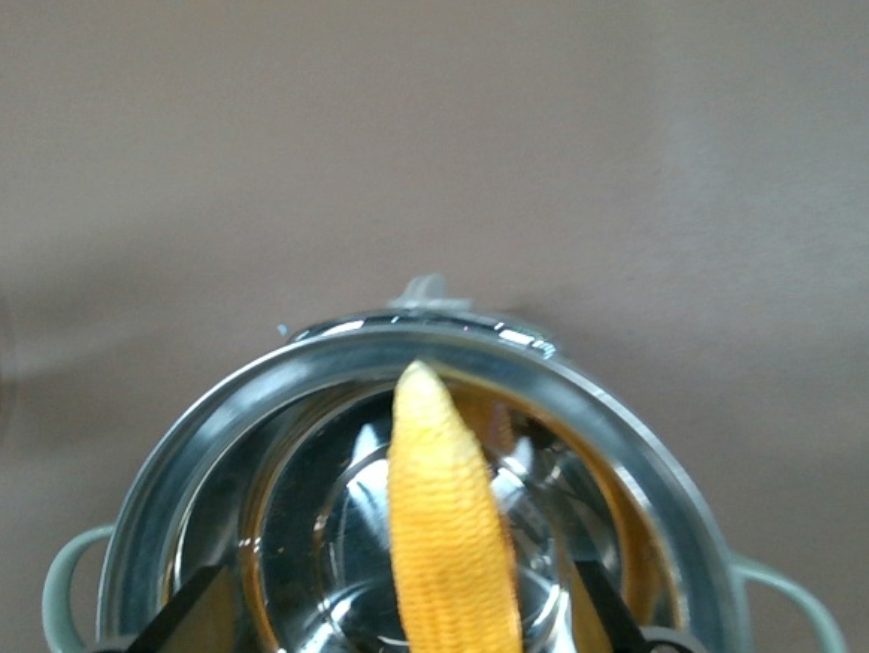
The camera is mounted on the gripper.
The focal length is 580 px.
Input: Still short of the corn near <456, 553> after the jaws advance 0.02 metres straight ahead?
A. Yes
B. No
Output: A.
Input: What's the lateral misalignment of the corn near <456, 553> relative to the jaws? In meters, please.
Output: right: 0.016 metres
